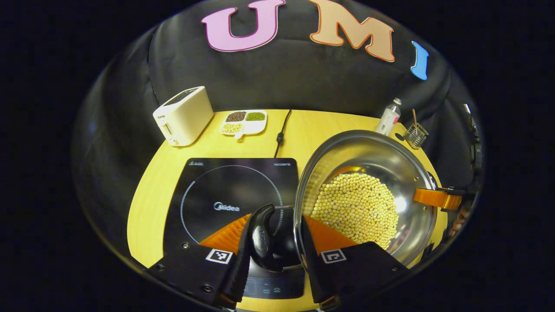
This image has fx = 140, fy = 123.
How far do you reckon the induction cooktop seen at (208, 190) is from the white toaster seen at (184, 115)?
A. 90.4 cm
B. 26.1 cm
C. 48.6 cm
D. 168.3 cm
B.
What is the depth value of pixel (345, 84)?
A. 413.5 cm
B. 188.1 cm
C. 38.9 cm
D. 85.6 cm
C.
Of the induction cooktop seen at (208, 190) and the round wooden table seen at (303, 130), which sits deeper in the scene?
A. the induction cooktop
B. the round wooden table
B.
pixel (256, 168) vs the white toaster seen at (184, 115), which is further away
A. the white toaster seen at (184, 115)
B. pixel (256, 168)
A.
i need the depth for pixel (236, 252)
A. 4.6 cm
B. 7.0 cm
B.
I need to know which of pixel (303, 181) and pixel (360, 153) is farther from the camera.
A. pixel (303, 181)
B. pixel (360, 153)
B.
